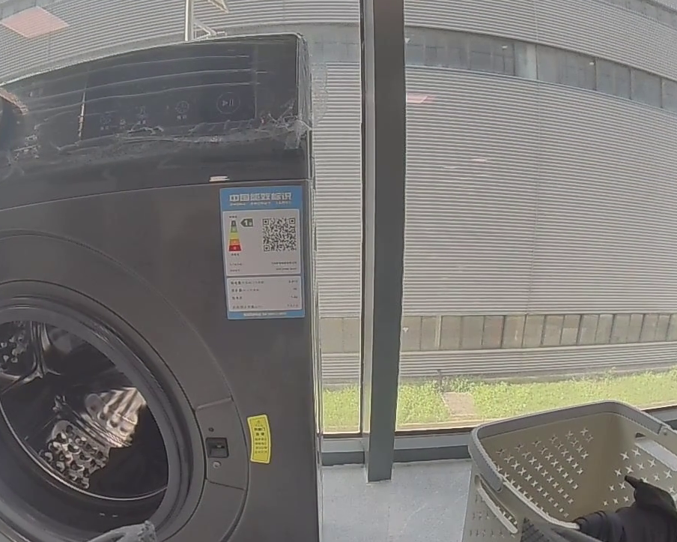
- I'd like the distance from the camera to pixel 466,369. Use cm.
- 108 centimetres
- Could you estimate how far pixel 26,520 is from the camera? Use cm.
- 37 centimetres
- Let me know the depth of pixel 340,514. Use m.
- 0.83 metres
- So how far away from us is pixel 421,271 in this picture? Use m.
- 1.02 metres
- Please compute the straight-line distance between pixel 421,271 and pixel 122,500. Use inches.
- 33 inches
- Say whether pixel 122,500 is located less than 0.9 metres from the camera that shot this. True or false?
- True
